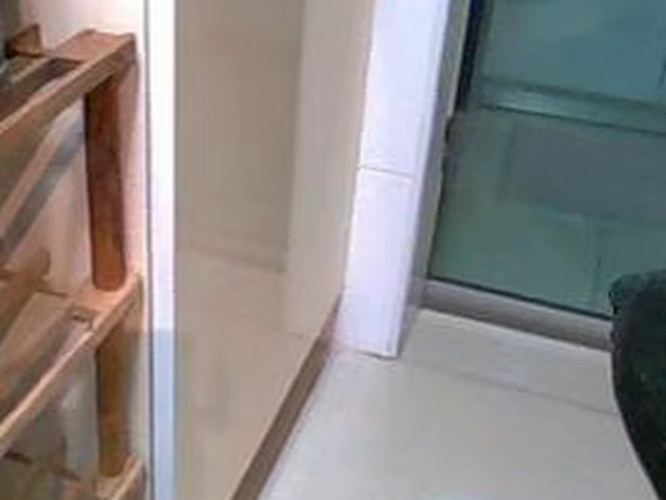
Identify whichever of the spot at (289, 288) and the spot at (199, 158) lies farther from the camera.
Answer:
The spot at (289, 288)
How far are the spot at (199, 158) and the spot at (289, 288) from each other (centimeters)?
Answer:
34.2 centimetres
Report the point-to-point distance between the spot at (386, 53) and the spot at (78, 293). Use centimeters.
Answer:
57.4 centimetres
